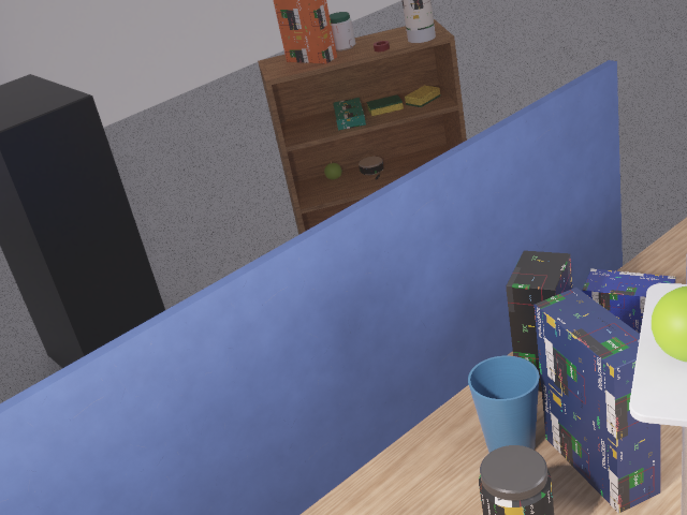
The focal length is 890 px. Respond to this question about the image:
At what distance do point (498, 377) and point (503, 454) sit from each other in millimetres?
177

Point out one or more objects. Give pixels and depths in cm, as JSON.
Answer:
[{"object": "jar", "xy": [515, 483], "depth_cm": 95.7}, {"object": "box", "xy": [596, 398], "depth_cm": 99.5}, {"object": "cup", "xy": [506, 413], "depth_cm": 109.0}]

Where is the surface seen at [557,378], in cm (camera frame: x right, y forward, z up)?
(25.7, 107.0, -14.5)

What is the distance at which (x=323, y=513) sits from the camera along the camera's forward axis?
112.8cm

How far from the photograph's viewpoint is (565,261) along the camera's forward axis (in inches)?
47.30

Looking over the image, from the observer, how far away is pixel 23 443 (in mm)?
1170

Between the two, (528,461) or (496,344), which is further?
(496,344)

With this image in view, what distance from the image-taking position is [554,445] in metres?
1.149

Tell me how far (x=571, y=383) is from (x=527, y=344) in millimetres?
178

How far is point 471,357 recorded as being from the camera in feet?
5.766

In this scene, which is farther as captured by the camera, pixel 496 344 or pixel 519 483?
pixel 496 344

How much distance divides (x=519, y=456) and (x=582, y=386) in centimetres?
11.0

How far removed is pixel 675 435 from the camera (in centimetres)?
113.3

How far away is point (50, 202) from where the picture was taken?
2683 mm

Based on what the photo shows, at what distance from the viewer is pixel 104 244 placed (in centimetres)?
283.8

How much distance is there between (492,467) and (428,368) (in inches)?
27.38

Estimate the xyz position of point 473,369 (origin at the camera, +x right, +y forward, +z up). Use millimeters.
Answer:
(166, 1137, -143)
